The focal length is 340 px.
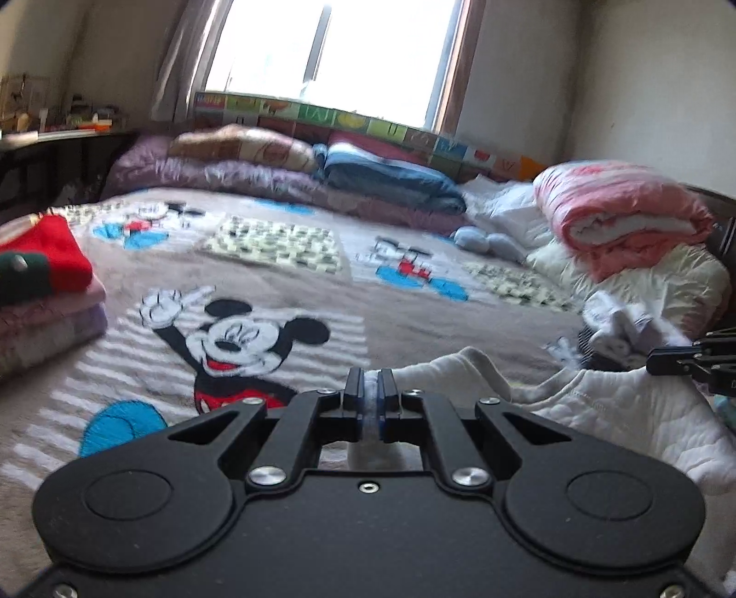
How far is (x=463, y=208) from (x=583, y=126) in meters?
1.06

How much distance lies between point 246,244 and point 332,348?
1.159ft

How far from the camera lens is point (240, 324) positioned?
1.200 ft

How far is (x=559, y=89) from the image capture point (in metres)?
1.49

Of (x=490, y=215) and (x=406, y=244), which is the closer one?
(x=406, y=244)

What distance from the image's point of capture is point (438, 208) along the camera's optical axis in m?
1.21

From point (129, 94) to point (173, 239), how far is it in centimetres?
130.0

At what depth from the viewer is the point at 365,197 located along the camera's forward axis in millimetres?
1136

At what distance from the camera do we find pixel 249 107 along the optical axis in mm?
1305

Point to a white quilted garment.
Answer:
(612, 410)

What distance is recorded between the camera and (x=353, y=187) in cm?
113.4

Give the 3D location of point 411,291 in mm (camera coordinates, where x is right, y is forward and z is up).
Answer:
(69, 588, 10)

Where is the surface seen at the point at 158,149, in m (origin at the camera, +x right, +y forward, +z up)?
(-0.853, 1.097, 0.596)

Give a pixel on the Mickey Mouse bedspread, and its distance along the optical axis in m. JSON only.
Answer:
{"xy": [258, 285], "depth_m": 0.471}

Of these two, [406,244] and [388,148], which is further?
[388,148]

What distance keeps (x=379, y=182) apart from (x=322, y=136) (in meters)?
0.50

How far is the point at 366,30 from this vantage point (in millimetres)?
1352

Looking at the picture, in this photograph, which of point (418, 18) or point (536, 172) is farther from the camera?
point (536, 172)

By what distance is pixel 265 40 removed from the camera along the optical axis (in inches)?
49.84
